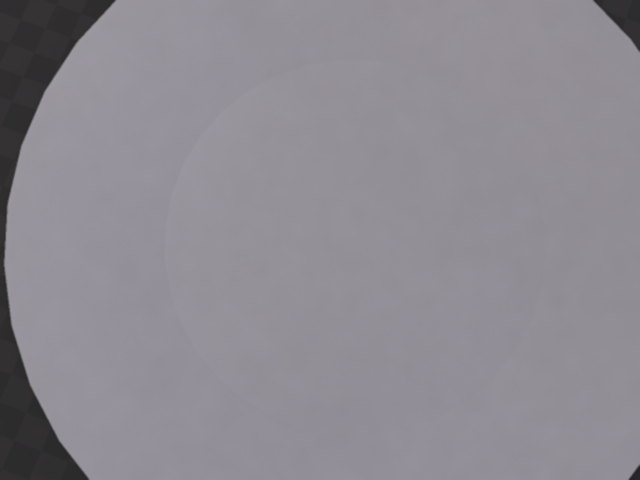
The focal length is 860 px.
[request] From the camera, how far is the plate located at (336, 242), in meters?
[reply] approximately 0.279 metres
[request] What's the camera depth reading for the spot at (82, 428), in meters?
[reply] approximately 0.255 metres
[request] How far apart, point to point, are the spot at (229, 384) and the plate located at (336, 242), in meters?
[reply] approximately 0.056 metres
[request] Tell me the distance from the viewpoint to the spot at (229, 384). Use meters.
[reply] approximately 0.271 metres
